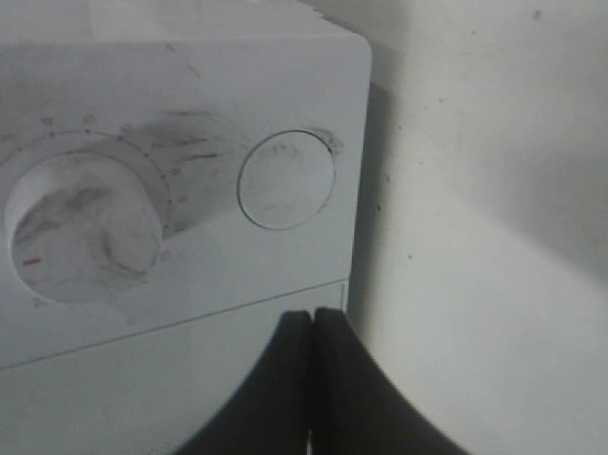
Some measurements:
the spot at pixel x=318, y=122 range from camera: 17.7 centimeters
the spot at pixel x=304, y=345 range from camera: 10.0 centimeters
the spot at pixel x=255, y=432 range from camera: 7.3 centimeters
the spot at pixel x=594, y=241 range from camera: 13.4 centimeters
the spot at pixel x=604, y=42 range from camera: 12.2 centimeters
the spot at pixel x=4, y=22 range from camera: 14.7 centimeters
